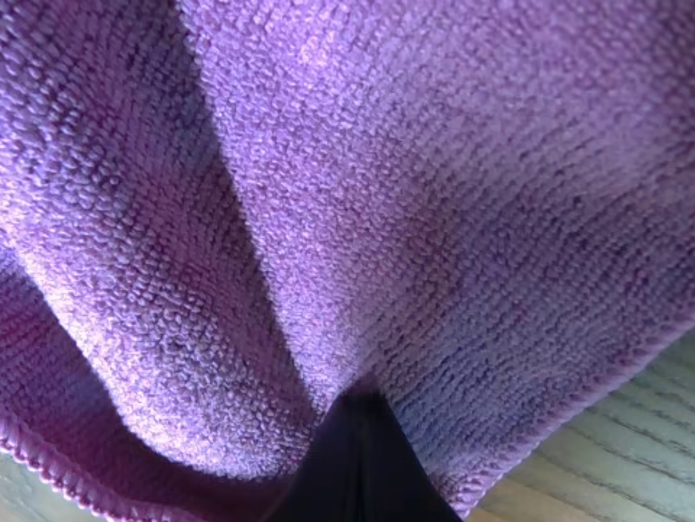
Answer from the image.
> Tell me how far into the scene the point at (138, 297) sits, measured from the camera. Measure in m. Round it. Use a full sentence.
Along the camera's viewing axis, the point at (138, 297) is 0.08 m out.
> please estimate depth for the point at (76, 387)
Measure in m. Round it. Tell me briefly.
The depth of the point at (76, 387) is 0.10 m.
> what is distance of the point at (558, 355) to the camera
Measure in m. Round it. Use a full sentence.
The z-distance from the camera to the point at (558, 355) is 0.08 m.
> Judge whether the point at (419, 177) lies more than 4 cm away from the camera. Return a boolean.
True
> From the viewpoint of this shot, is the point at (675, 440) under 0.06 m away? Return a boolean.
False
